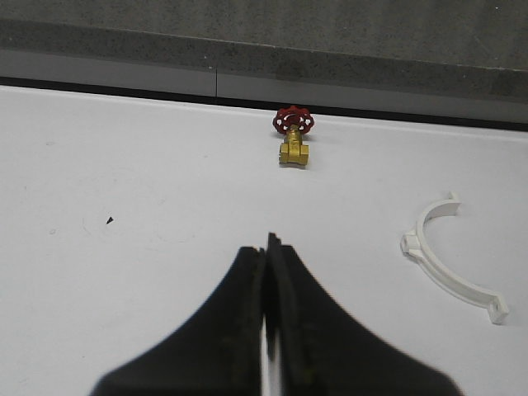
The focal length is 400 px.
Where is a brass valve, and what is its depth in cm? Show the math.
Pixel: (294, 121)
Opposite edges: (290, 162), (294, 106)
Size in pixels = √((294 − 290)² + (162 − 106)²) = 56 px
Physical size ≈ 7.0 cm
Distance = focal length × physical size / size in pixels = 400 × 7.0 / 56 = 50.0 cm
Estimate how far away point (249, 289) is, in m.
0.10
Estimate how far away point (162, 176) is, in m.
0.46
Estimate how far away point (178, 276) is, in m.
0.37
